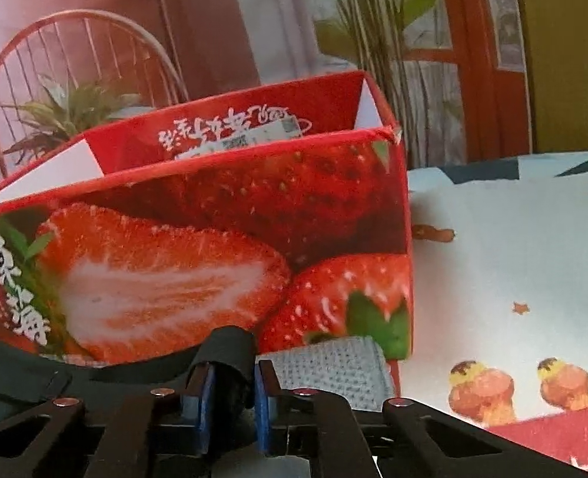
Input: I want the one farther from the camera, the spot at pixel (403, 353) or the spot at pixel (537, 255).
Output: The spot at pixel (537, 255) is the more distant one.
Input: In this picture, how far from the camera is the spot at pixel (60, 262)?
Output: Maybe 234 millimeters.
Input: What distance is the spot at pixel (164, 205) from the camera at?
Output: Somewhere near 209 millimeters.
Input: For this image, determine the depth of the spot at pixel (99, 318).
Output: Around 251 millimeters.
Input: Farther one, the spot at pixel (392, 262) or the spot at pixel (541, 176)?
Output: the spot at pixel (541, 176)
